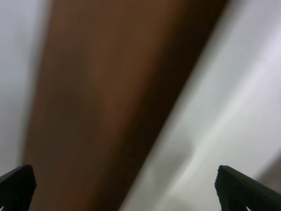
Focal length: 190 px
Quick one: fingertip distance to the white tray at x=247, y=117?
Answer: 10.7 cm
